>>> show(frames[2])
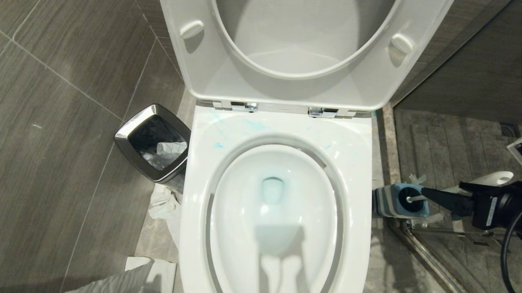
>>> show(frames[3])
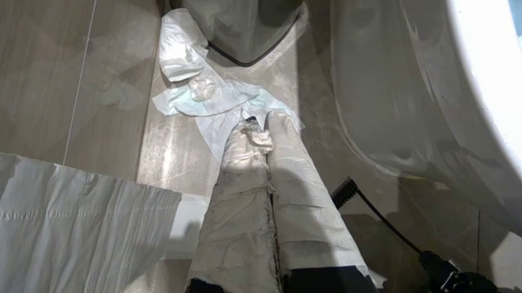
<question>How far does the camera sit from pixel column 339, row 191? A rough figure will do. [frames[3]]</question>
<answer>65 centimeters</answer>
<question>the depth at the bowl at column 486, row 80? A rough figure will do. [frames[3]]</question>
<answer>25 centimeters</answer>
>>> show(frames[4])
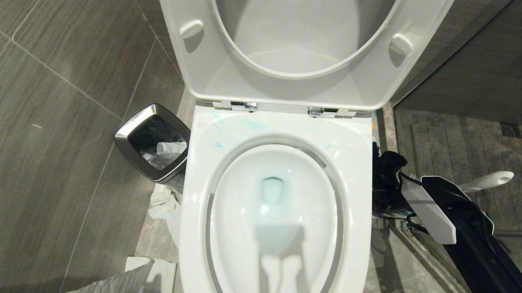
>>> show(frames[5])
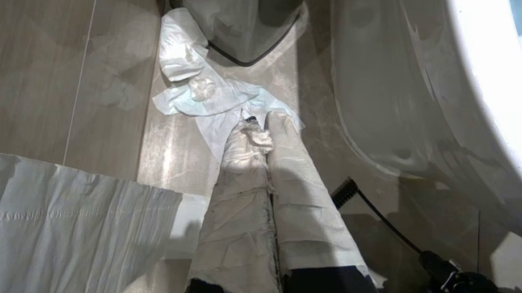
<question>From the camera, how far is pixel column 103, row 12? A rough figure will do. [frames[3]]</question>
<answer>41 centimeters</answer>
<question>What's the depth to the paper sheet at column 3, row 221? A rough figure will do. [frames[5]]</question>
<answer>13 centimeters</answer>
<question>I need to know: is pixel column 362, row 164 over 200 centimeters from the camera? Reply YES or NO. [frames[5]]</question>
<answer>NO</answer>
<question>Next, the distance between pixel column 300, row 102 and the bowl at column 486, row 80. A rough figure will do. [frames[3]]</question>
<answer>43 centimeters</answer>
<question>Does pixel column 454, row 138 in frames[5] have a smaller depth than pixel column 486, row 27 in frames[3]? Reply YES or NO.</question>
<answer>NO</answer>
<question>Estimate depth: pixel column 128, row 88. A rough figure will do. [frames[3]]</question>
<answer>53 centimeters</answer>
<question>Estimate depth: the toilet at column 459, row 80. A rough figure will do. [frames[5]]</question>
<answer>27 centimeters</answer>
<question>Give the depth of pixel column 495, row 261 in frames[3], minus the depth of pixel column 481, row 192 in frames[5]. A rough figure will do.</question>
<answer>33 centimeters</answer>
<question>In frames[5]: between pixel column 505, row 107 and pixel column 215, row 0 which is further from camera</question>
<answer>Pixel column 215, row 0</answer>
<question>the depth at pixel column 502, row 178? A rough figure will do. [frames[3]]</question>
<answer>27 centimeters</answer>
